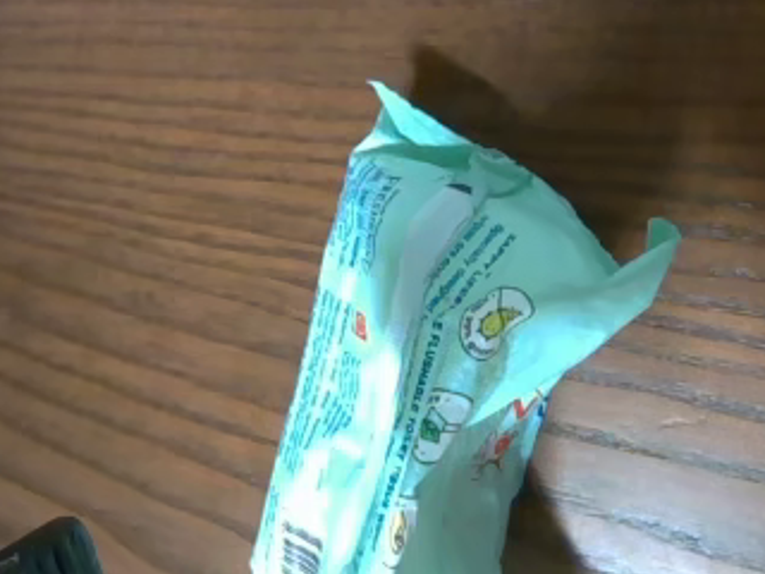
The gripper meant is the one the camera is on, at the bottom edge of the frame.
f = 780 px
* **up-down alignment to the snack bag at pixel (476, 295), tool frame:** Up 1.7 cm.
* **fingertips to the snack bag along approach axis:** 4.2 cm.
